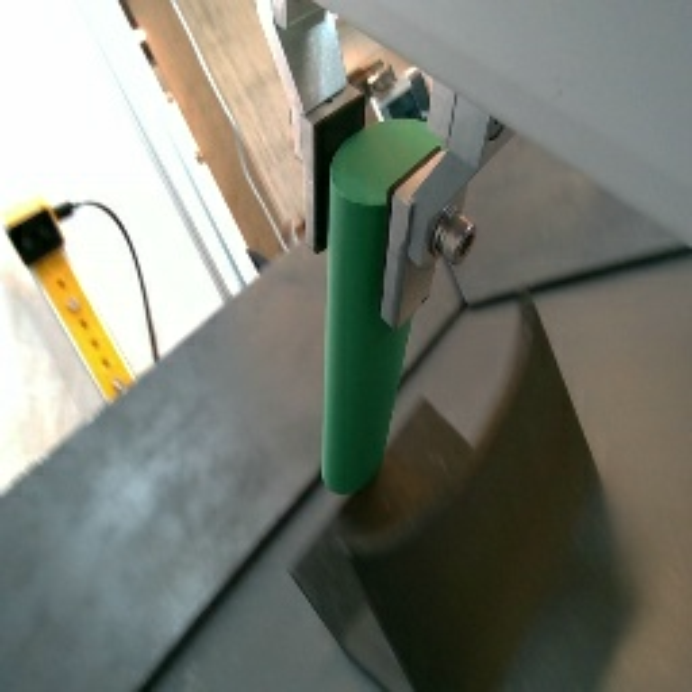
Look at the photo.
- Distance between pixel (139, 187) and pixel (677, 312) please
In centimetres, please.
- Roughly 56.3 centimeters in a straight line.
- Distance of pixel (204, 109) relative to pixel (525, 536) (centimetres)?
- Looks like 343.8 centimeters.
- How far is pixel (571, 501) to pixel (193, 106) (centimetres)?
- Around 353.9 centimeters, point to point.
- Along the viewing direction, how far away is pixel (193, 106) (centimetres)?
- About 319.4 centimeters.
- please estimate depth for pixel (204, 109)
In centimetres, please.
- About 312.8 centimeters from the camera.
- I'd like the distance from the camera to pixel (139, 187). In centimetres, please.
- About 54.4 centimeters from the camera.
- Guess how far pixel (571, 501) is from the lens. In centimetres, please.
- It's 19.1 centimeters away.
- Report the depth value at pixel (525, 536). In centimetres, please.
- 17.4 centimeters.
